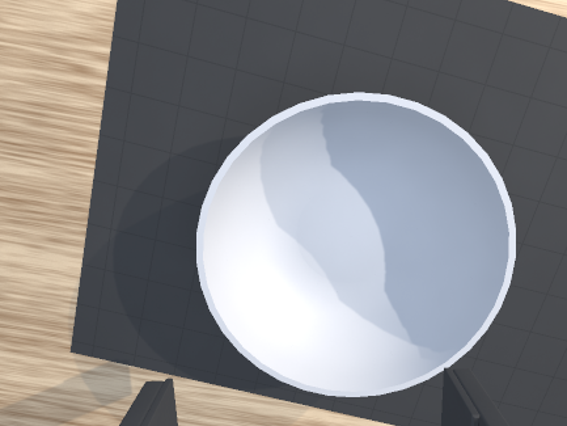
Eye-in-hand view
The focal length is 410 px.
In the real scene, the spot at pixel (241, 275) and the bowl at (355, 244) are separated by 61mm, point to point.
The bowl at (355, 244) has a depth from the camera of 211mm.
The spot at pixel (211, 351) sits 237mm from the camera.
From the lens, the spot at pixel (17, 372) is about 249mm away.
